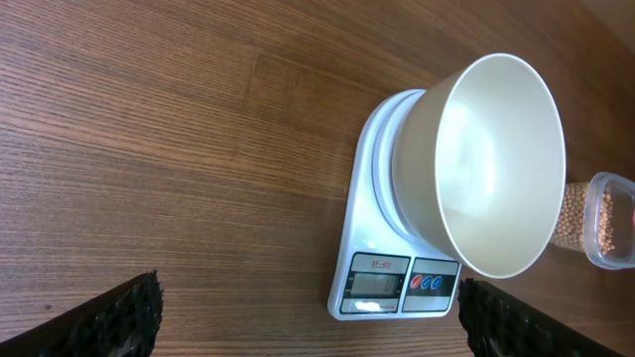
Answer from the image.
- Please estimate how far the scale near (395, 281) lies ahead of the gripper tips along its pointing axis.
- The scale near (395, 281) is 15.5 centimetres ahead.
- Side offset from my fingertips to the white bowl near (479, 152)?
- Around 16.0 centimetres to the right.
- Give me the side offset to the scale near (395, 281), measured from the fingertips.
- 7.2 centimetres to the right or so.
- How far forward along the gripper's axis does the white bowl near (479, 152) sit relative to the gripper's fingertips?
- Roughly 22.6 centimetres.
